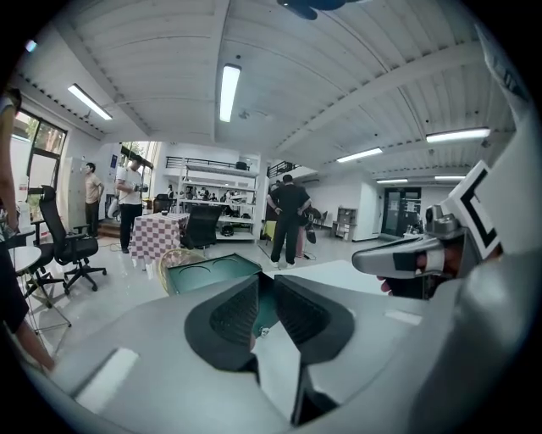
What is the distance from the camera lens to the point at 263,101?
186.7 cm

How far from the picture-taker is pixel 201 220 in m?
1.633

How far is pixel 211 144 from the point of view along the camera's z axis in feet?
10.553

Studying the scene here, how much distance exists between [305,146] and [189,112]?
312.8 centimetres

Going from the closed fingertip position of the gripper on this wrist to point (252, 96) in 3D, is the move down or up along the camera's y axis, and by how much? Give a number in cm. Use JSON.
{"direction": "up", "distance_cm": 209.5}

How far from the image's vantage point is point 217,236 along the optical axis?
3.064 metres

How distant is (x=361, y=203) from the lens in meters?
4.321

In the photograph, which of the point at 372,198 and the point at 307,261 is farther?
the point at 372,198

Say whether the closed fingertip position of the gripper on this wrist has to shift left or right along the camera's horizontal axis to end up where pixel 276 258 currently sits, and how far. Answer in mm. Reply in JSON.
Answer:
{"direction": "right", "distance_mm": 141}

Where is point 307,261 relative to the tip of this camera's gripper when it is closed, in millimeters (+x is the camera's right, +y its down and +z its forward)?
(833, 950, 2438)

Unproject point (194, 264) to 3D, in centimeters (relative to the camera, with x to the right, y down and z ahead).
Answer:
(-22.2, 15.1, 34.2)

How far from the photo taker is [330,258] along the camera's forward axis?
9.173 ft

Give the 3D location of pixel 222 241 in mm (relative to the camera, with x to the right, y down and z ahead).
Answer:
(-1241, 737, 3335)

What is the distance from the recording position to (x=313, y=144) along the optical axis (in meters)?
3.267

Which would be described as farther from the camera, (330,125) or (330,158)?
(330,158)

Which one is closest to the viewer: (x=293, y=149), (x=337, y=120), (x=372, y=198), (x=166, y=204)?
(x=337, y=120)

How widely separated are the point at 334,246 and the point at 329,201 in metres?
2.534

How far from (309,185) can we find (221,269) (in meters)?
6.917

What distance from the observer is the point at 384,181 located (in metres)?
3.905

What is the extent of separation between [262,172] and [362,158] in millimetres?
3317

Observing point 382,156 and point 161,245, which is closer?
point 161,245

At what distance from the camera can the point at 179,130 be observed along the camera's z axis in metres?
2.744

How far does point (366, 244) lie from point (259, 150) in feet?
16.673

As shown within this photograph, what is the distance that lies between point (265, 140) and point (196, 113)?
1920mm

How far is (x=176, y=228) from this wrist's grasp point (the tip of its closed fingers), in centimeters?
176.6

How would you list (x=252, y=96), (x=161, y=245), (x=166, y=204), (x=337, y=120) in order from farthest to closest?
(x=166, y=204) → (x=337, y=120) → (x=252, y=96) → (x=161, y=245)

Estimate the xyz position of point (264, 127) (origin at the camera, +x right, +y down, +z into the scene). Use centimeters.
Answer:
(-8.0, -207.9, 273.8)
